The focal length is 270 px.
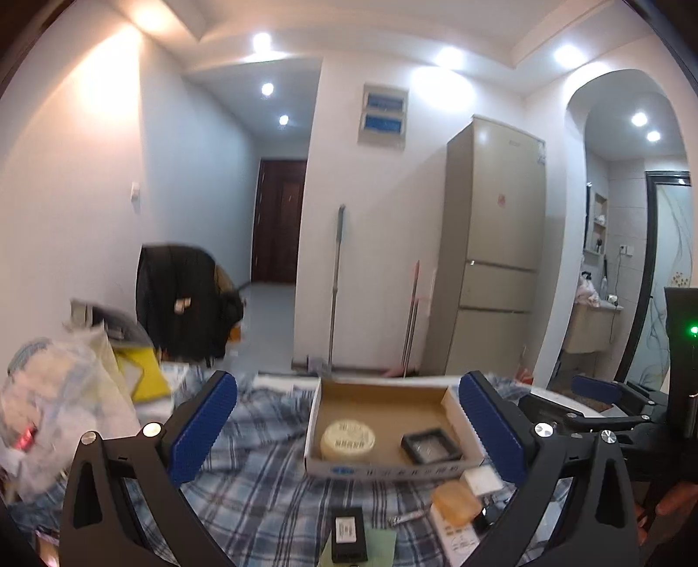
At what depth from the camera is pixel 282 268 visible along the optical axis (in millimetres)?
4380

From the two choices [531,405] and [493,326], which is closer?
[531,405]

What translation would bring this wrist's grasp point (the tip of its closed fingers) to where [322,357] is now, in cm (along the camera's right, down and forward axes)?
(-19.3, 42.0, 177.0)

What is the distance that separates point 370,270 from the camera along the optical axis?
1.77 metres

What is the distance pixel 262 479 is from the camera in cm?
26.3

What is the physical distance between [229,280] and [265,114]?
8.389 ft

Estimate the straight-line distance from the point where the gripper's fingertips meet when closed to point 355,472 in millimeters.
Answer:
231

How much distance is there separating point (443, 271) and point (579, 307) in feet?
3.73

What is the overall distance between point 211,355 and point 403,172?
168.7 centimetres

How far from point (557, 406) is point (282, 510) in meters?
0.28

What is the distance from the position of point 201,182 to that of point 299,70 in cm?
150.1

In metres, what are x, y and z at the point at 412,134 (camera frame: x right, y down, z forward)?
(0.439, -1.094, 1.570)

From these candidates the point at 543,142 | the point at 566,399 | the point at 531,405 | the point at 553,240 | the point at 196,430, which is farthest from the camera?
the point at 553,240

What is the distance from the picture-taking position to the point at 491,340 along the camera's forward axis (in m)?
1.38

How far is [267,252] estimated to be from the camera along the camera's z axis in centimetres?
433.5

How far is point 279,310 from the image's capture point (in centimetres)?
319.9

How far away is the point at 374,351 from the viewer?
1.89m

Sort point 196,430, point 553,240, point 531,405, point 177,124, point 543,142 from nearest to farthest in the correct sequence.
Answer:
1. point 196,430
2. point 531,405
3. point 543,142
4. point 553,240
5. point 177,124

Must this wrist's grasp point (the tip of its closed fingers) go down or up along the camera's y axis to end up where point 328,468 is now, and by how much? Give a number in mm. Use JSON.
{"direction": "down", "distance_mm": 174}

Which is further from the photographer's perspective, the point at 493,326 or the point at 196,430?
the point at 493,326

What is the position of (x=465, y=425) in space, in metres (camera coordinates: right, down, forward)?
(0.182, 0.205, 0.353)

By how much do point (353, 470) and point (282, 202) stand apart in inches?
172.78

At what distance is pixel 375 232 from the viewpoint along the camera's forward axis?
5.637ft

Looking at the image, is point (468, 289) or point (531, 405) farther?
point (468, 289)

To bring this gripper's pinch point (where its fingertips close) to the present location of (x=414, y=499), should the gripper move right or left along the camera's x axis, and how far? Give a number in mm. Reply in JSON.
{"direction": "right", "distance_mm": 81}

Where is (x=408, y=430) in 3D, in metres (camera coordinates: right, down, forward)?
(0.097, 0.219, 0.385)

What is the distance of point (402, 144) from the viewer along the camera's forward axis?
158.6 centimetres
